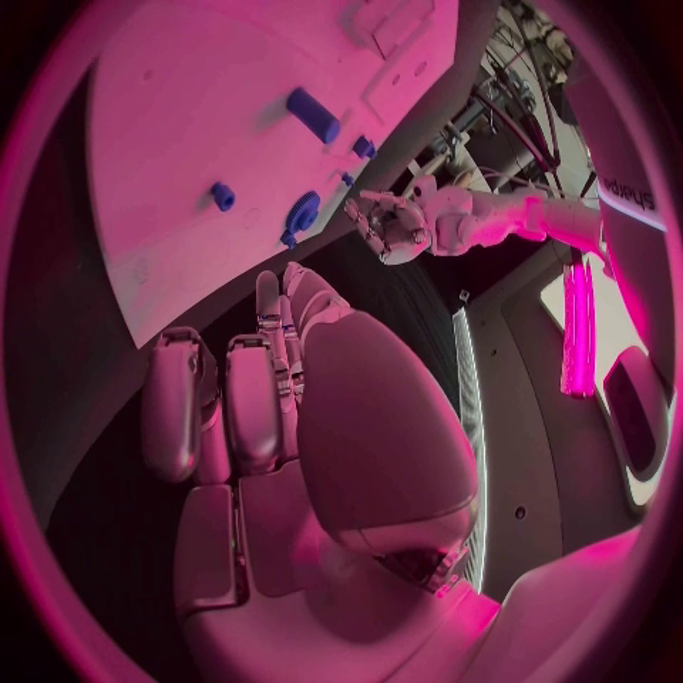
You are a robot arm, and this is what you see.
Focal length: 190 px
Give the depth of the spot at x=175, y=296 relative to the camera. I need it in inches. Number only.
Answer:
6.0
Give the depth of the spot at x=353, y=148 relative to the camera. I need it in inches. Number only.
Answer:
8.4
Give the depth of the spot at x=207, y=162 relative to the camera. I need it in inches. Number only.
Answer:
3.4
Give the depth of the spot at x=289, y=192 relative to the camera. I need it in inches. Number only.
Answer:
7.9
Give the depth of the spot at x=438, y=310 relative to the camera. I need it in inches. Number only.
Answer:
96.7
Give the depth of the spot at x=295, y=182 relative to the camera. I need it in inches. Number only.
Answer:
7.6
